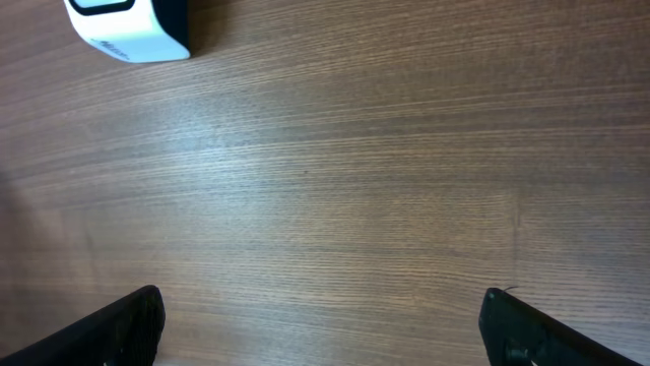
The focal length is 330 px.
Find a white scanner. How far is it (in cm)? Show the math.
Location: (134, 28)
Endpoints: (76, 31), (187, 31)
Size in the image = 187 - 76 = 111 px
Physical size ≈ 9.5 cm
Distance from the camera = focal length · physical size / size in the image = 330 · 9.5 / 111 = 28.2 cm
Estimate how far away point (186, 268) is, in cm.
34.6
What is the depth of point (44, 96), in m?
0.391
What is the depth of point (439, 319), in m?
0.273
